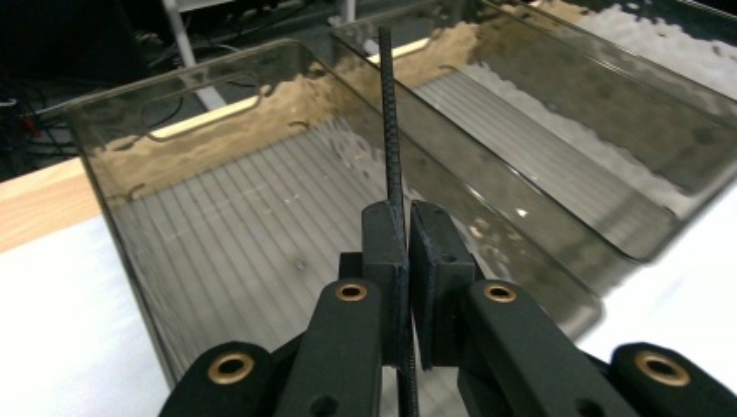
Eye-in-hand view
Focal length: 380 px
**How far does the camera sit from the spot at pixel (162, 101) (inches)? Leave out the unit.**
10.1

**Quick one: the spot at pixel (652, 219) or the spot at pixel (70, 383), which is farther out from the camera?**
spot at pixel (652, 219)

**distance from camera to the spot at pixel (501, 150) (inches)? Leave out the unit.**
12.8

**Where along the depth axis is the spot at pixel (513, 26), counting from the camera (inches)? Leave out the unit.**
13.9

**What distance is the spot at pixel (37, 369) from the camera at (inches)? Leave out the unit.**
8.0

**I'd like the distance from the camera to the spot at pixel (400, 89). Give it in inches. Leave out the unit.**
9.8

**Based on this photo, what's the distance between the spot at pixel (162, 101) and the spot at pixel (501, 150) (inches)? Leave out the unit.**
10.4

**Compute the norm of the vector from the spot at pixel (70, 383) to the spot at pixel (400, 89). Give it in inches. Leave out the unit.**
10.0

